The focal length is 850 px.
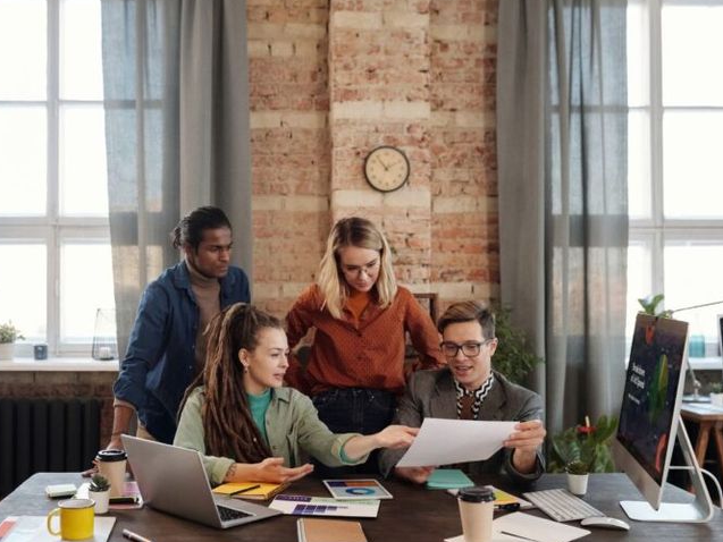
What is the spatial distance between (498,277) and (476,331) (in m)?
2.24

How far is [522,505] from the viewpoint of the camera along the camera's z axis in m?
2.06

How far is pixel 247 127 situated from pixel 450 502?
2.83 metres

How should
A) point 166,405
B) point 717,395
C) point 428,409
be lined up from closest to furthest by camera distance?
1. point 428,409
2. point 166,405
3. point 717,395

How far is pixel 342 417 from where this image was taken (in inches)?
118

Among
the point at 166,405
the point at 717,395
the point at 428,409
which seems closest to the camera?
the point at 428,409

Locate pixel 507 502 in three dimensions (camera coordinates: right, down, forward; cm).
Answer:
(35, 56, 205)

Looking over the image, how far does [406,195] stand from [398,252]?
296mm

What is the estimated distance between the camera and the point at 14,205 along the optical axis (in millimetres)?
4835

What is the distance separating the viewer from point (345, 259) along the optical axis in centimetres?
294

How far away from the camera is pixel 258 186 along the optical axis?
4644mm

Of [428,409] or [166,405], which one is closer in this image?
[428,409]

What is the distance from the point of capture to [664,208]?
4968 millimetres

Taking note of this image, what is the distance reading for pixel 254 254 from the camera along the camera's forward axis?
15.2ft

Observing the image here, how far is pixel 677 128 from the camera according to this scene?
16.4 ft

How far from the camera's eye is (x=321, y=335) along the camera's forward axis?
10.2 feet

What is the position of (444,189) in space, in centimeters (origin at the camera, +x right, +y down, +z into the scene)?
(45, -44, 467)

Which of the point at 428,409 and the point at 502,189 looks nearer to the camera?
the point at 428,409

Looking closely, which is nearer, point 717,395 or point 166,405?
point 166,405

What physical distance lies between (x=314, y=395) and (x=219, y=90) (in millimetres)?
2054

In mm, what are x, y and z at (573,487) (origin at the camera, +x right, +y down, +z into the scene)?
(543, 553, 2173)

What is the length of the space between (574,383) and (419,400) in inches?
87.3

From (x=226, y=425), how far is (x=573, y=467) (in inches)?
36.6
